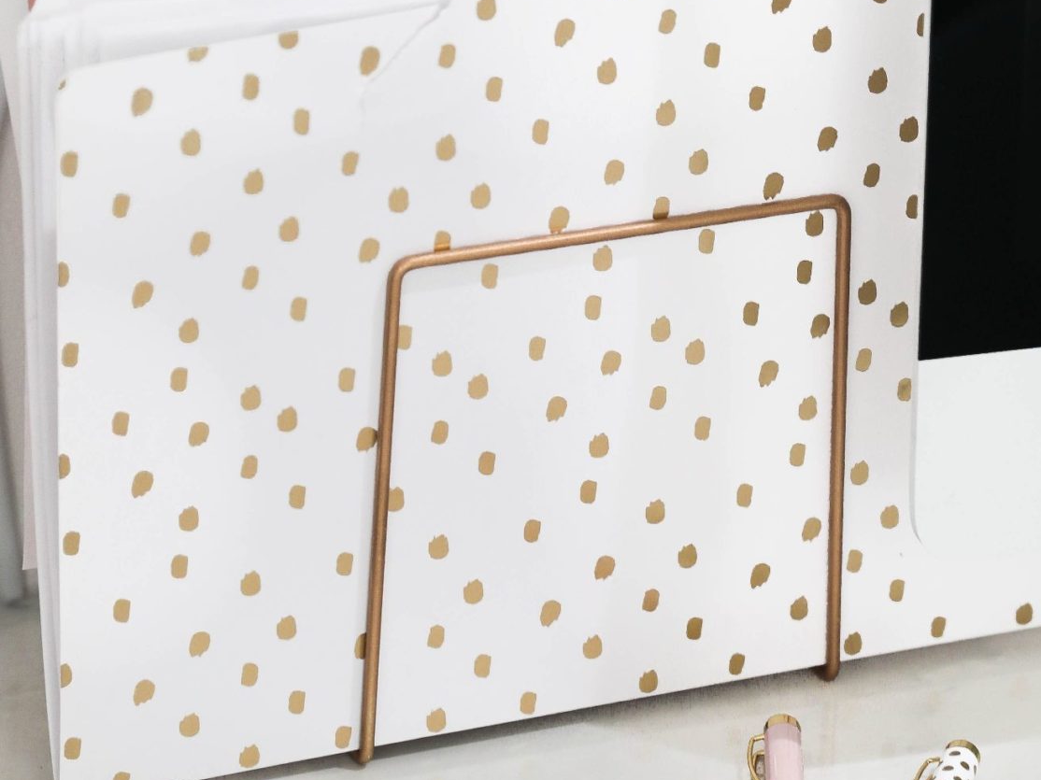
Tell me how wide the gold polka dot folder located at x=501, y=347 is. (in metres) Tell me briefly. 0.285 meters
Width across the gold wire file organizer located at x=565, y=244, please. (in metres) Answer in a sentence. My estimate is 0.149 meters.
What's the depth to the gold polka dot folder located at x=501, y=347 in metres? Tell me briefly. Depth: 1.017 meters.
